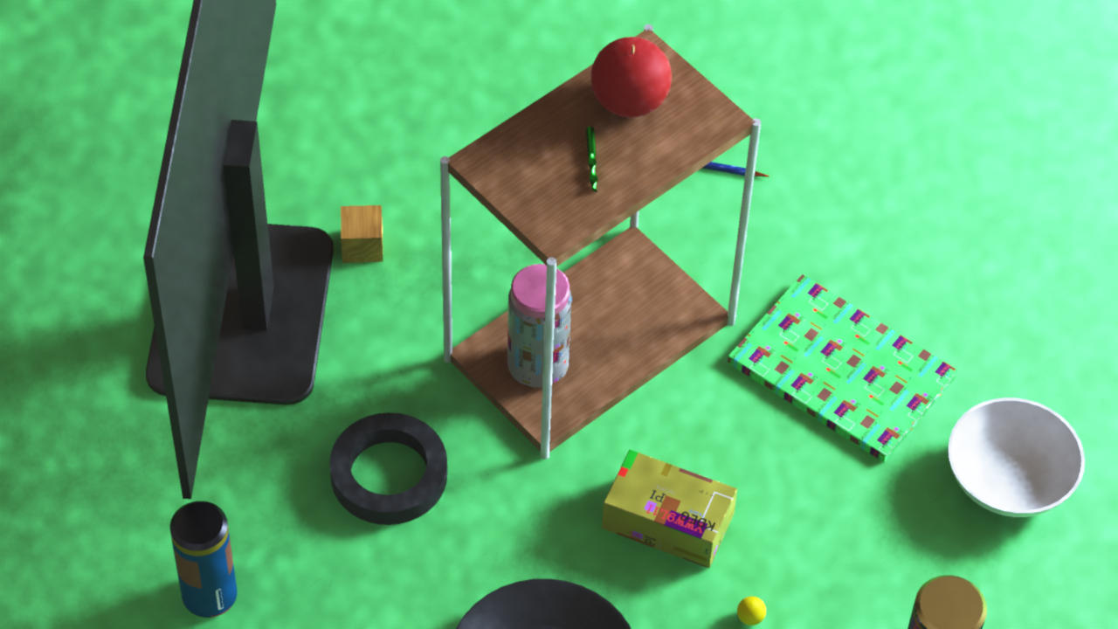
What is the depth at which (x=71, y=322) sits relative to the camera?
2.87 meters

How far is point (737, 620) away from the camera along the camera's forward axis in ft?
8.83

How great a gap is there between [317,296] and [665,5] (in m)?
0.55

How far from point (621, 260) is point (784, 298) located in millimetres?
174

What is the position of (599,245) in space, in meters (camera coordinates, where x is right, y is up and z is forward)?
(0.043, 0.072, 2.944)

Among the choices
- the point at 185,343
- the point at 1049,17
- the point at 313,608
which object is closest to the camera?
the point at 185,343

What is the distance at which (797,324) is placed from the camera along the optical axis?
2877mm

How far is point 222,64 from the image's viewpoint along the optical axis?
2.60 m

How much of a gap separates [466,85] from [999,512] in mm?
769

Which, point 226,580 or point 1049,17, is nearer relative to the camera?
point 226,580

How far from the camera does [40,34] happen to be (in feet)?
10.15

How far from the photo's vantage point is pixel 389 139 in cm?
302.0

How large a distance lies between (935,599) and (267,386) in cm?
71.0

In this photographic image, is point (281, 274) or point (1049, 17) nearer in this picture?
point (281, 274)

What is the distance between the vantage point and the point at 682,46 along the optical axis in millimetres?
3105

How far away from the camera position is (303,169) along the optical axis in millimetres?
2993

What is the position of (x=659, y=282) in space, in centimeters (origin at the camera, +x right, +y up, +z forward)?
(10.3, 3.3, 290.1)
